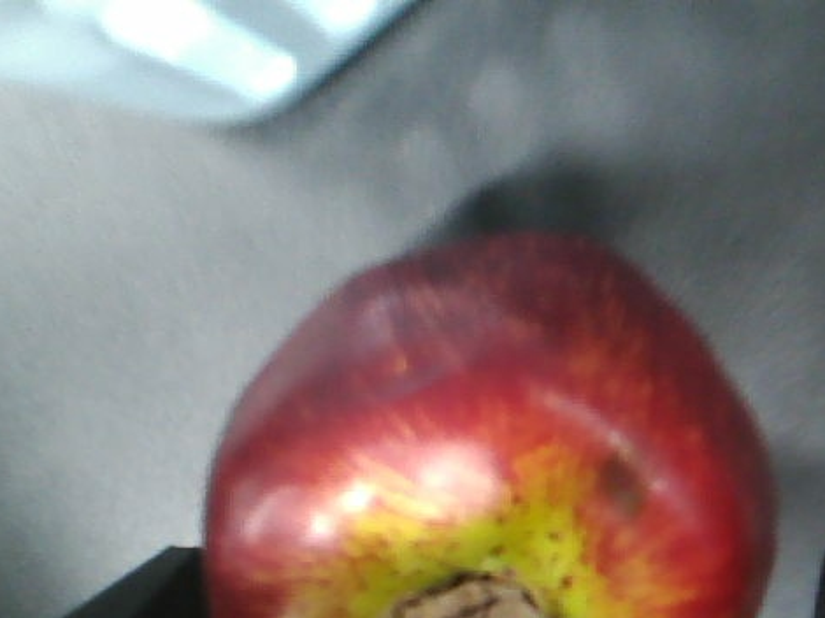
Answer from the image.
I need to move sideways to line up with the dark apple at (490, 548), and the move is 0.3 centimeters left.
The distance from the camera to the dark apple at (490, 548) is 8.1 centimeters.
